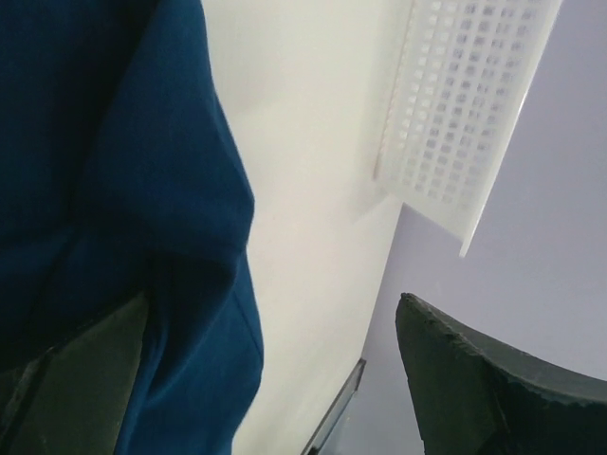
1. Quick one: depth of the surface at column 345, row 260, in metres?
0.420 m
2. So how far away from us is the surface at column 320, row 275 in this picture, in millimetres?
359 mm
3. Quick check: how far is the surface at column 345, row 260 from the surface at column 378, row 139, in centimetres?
12.5 cm
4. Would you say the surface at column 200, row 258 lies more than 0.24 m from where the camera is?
No
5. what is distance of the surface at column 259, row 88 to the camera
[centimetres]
18.8 cm
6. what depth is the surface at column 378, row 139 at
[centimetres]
37.6 cm
